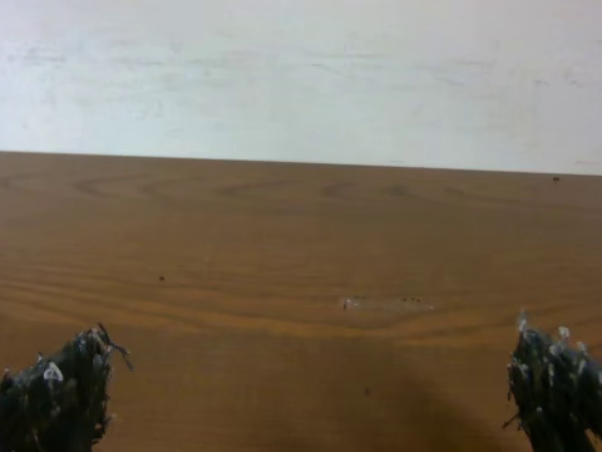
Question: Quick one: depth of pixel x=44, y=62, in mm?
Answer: 564 millimeters

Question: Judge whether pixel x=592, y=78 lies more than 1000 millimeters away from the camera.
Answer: nope

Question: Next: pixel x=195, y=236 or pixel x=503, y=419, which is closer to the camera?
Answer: pixel x=503, y=419

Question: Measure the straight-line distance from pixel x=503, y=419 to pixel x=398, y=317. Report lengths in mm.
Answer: 106 millimeters

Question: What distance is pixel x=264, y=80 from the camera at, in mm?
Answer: 558 millimeters

